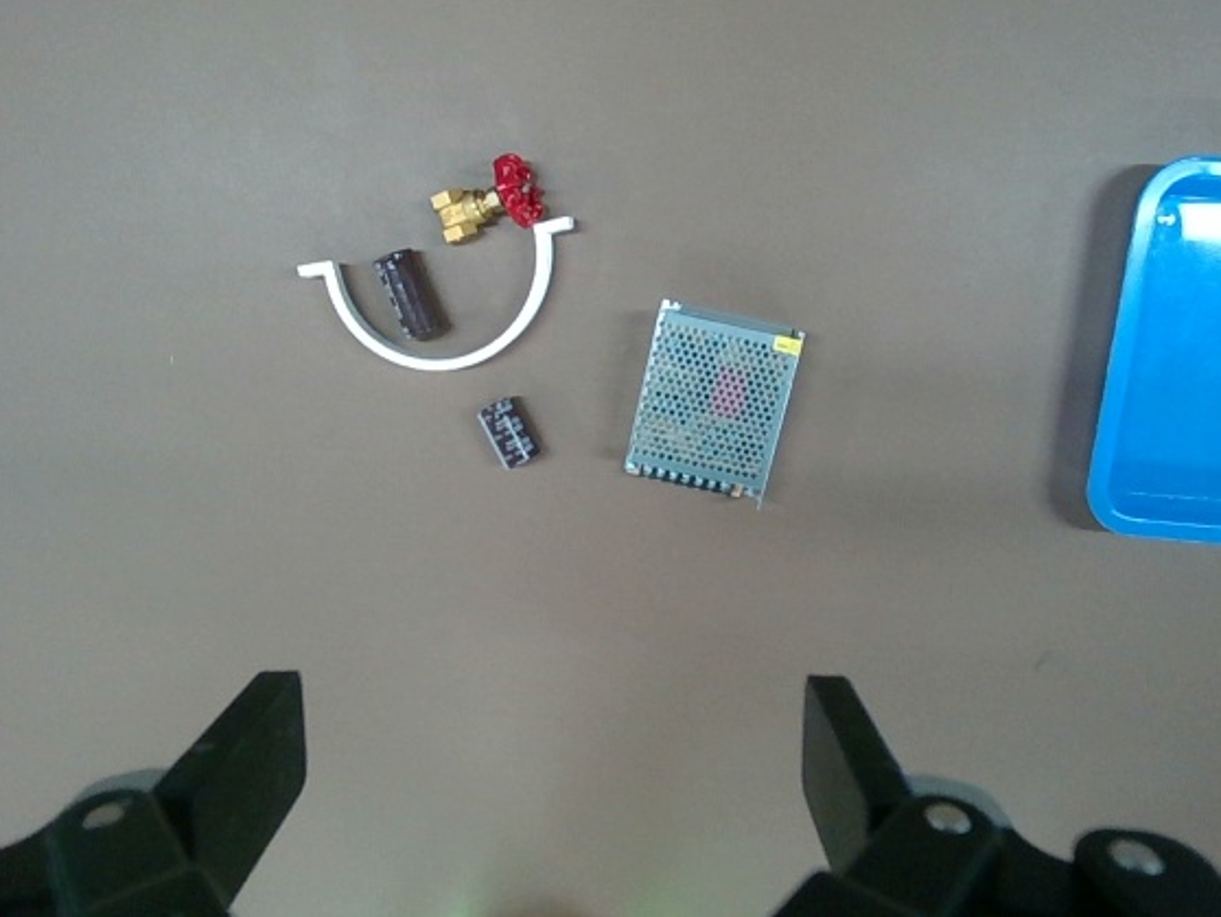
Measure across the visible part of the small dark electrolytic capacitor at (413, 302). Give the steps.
Physical size ≈ 6.4 cm
Edge pixels: (393, 252), (427, 337)
Size in pixels = √((427 - 393)² + (337 - 252)²) = 92 px
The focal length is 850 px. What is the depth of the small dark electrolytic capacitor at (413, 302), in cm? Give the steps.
Depth = focal length · physical size / size in pixels = 850 · 6.4 / 92 = 59.1 cm
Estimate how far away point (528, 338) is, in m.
0.626
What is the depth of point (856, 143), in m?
0.593
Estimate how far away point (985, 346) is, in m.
0.612
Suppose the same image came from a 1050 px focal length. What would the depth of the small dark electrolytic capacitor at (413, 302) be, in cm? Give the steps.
Depth = focal length · physical size / size in pixels = 1050 · 6.4 / 92 = 73.0 cm
